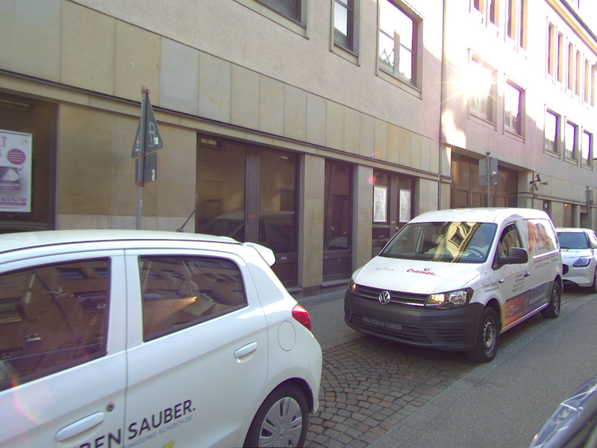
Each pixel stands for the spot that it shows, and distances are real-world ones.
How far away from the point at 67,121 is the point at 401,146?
7.87m

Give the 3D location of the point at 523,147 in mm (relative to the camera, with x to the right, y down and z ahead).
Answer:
(9314, -3073, 16008)

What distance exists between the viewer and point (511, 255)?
4.78 metres

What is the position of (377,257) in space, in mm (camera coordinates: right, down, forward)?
(1119, 454, 5414)

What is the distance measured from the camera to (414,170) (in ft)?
33.8

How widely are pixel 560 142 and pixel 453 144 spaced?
37.7ft

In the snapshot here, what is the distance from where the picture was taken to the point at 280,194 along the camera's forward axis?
6.88m

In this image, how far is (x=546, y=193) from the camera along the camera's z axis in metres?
18.3

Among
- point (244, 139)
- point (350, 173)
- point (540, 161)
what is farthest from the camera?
point (540, 161)

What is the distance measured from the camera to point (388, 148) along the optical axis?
942 cm

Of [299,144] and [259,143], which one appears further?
[299,144]

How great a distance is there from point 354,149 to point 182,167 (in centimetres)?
430

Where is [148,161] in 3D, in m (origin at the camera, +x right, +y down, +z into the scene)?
(-1.98, -0.80, 4.77)

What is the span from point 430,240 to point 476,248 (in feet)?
3.89

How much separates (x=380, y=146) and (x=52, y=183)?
705 centimetres

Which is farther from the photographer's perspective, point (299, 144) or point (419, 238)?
point (299, 144)

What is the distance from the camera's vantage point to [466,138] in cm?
1254

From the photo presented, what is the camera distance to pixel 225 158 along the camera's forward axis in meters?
5.99

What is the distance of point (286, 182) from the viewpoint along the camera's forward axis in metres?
7.00

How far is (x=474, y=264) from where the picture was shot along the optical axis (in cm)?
449

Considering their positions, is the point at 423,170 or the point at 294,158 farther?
the point at 423,170

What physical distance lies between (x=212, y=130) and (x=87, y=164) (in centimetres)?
195

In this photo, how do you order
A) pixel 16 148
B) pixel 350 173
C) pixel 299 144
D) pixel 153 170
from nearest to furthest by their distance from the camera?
1. pixel 16 148
2. pixel 153 170
3. pixel 299 144
4. pixel 350 173
